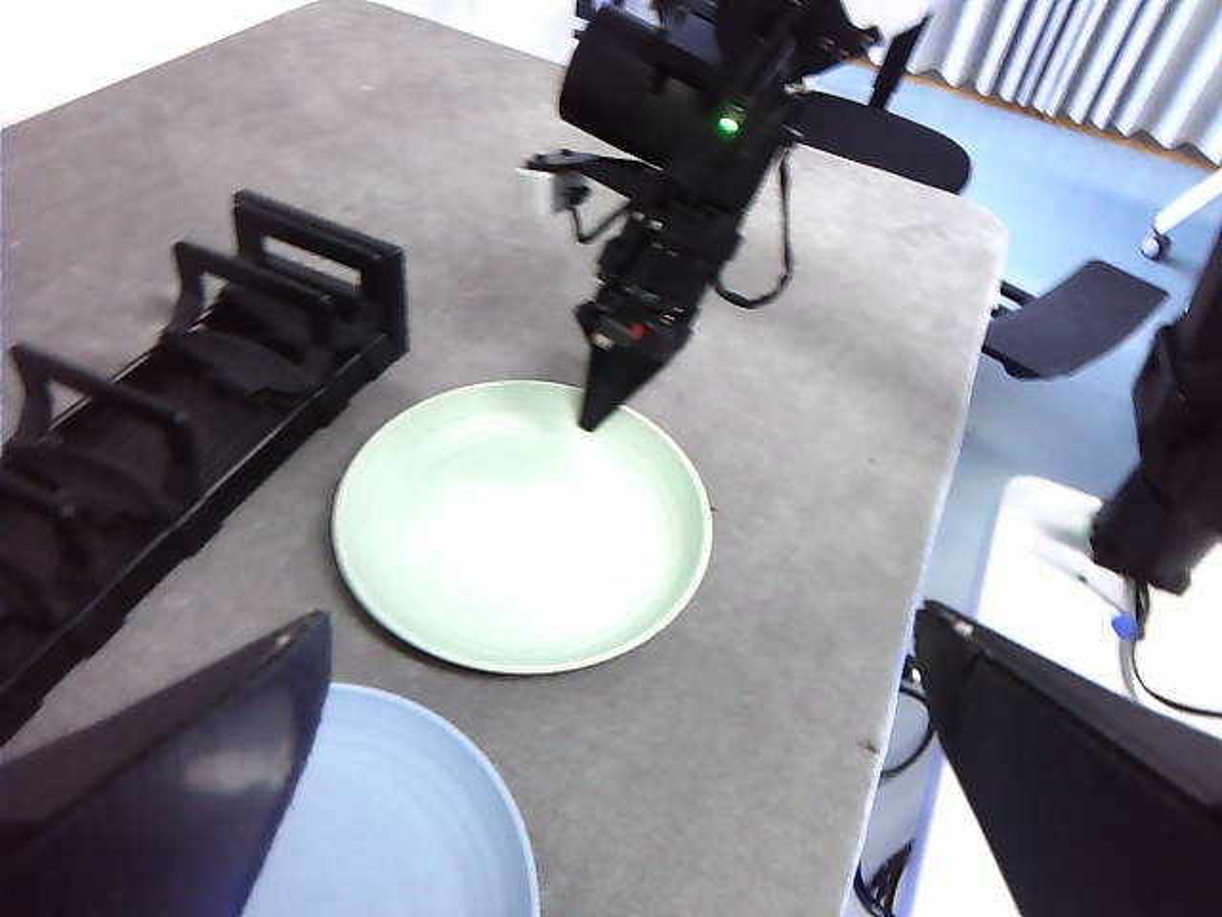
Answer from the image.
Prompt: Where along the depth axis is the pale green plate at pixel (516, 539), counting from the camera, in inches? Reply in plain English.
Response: The z-distance from the camera to the pale green plate at pixel (516, 539) is 19.1 inches.

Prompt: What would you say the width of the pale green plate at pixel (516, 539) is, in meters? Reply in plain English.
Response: Measured across, the pale green plate at pixel (516, 539) comes to 0.207 meters.

